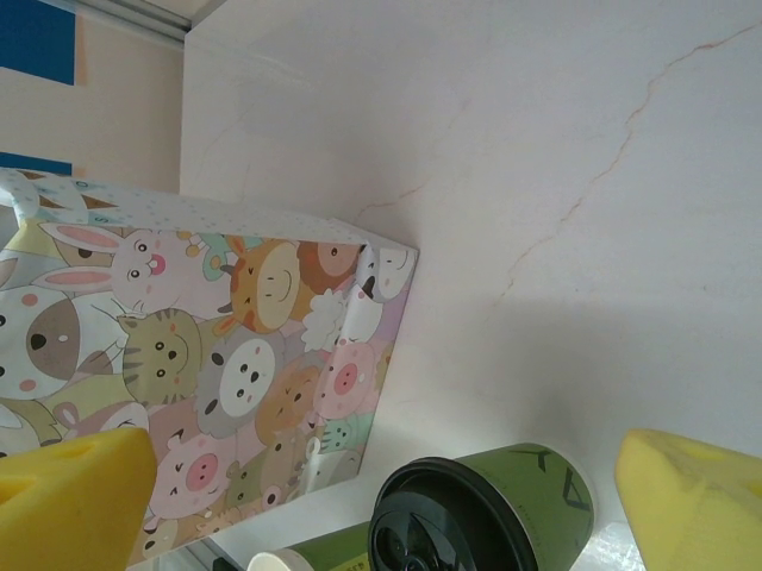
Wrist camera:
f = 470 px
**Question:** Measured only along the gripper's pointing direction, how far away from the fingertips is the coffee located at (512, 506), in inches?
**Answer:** Looks like 3 in.

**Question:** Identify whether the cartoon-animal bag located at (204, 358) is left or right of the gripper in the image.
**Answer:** Left, I think.

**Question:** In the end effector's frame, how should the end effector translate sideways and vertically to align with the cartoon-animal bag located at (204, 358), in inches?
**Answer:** Move 4 in to the left and 3 in down.

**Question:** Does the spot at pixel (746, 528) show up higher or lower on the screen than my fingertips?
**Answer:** The spot at pixel (746, 528) is lower in the camera image.

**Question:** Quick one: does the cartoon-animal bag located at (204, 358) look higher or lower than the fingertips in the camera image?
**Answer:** In the camera image, the cartoon-animal bag located at (204, 358) appears higher than the fingertips.

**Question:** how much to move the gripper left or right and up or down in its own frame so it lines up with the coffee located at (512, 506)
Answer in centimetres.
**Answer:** Aligning the claw with the coffee located at (512, 506) in the gripper's own frame takes 6 cm to the right and 11 cm down.

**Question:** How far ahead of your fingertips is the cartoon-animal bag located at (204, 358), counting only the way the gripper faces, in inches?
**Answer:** Still 6 in.

